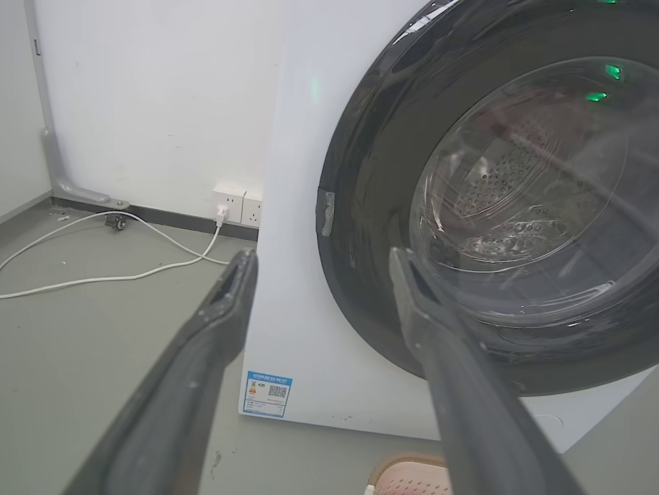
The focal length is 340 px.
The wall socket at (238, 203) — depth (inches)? I'd estimate 42.0 inches.
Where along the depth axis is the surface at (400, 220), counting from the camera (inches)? Depth: 13.8 inches.
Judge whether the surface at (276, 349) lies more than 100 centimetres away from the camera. nope
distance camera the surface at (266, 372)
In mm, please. Roughly 515 millimetres.
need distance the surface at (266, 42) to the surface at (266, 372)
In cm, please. 77.2 centimetres
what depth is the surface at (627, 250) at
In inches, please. Maybe 15.3 inches.
